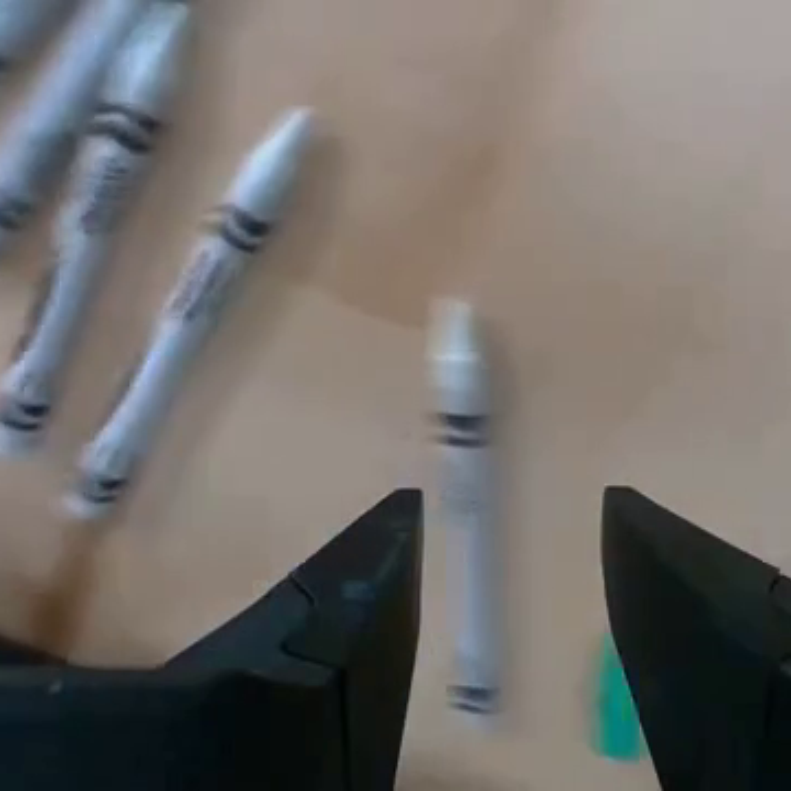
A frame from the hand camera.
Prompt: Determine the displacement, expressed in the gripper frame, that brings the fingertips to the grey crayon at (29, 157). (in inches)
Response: 3.4in to the left, 2.1in up, 1.5in forward

